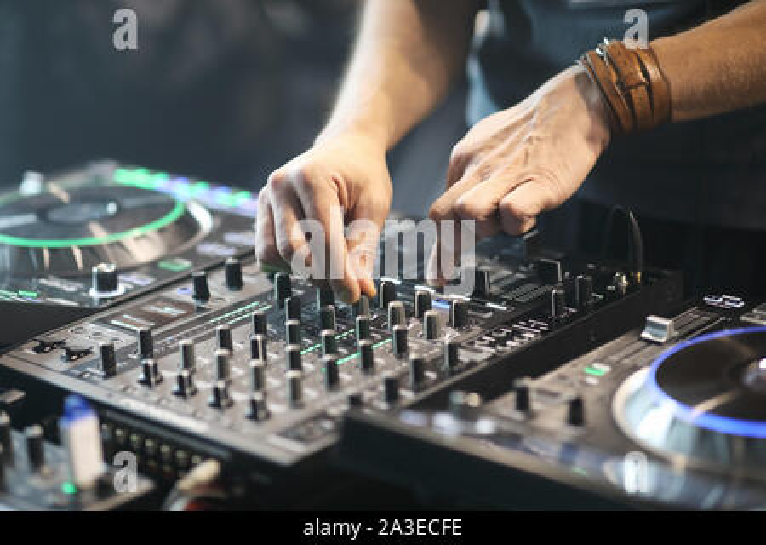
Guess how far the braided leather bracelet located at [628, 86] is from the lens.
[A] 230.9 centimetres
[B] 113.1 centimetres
[B] 113.1 centimetres

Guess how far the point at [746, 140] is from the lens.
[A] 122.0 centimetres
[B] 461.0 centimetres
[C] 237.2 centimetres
[A] 122.0 centimetres

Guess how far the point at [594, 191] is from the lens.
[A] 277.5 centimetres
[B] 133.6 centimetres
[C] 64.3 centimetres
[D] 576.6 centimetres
[B] 133.6 centimetres

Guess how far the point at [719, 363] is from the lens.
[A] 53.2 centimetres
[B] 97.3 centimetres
[B] 97.3 centimetres

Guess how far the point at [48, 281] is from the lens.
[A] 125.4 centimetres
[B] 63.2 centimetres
[A] 125.4 centimetres

